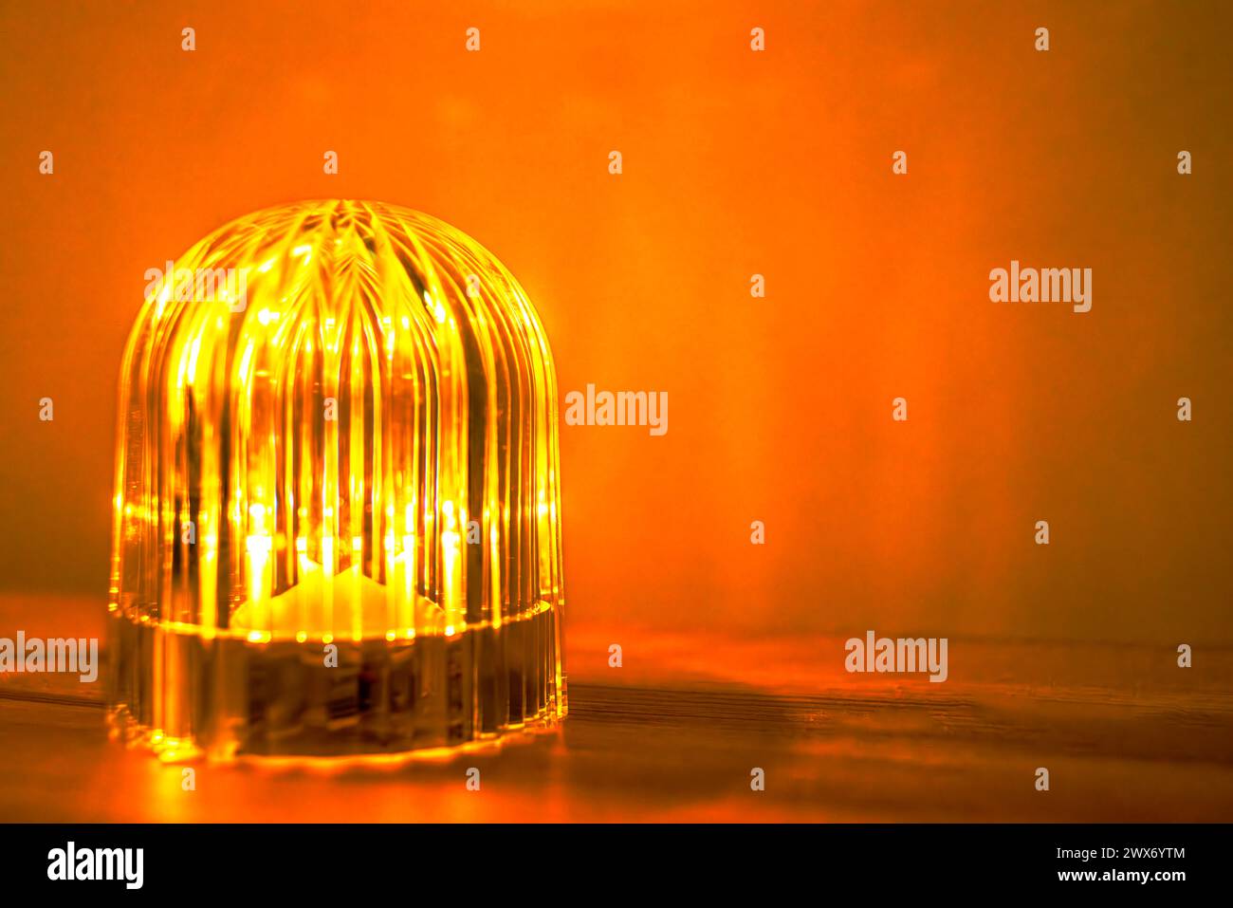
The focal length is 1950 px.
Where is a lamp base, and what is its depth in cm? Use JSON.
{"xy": [331, 691], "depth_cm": 32.7}
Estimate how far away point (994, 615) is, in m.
0.45
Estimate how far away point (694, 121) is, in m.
0.46
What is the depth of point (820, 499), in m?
0.46
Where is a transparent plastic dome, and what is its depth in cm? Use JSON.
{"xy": [336, 492], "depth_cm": 34.7}
